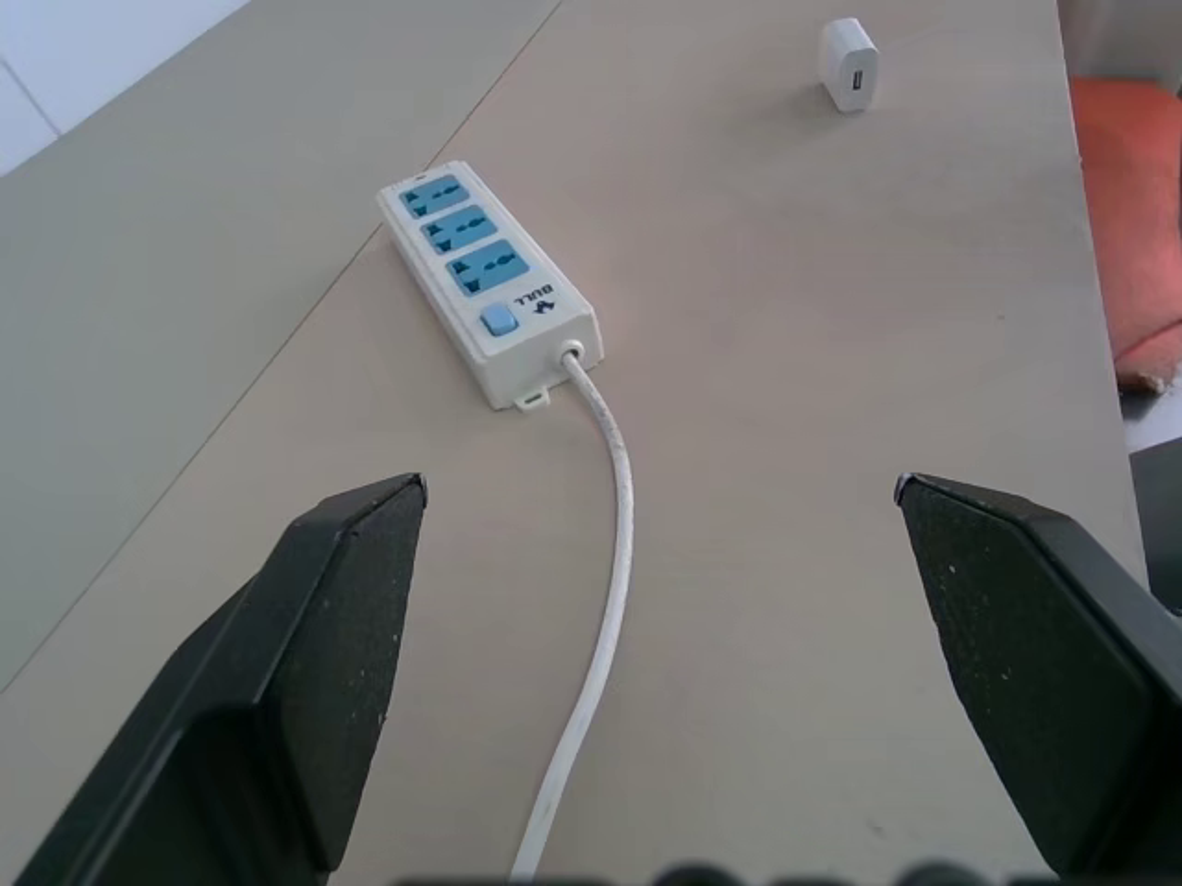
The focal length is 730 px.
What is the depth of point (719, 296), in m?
0.359
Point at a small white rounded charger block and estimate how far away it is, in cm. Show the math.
Pixel: (852, 61)
Endpoints: (820, 66), (878, 66)
Span in pixels = 878 - 820 = 58 px
True span ≈ 3.7 cm
Depth = focal length * true span / span in pixels = 730 * 3.7 / 58 = 46.6 cm
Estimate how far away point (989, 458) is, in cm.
27.7
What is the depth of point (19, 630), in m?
0.306
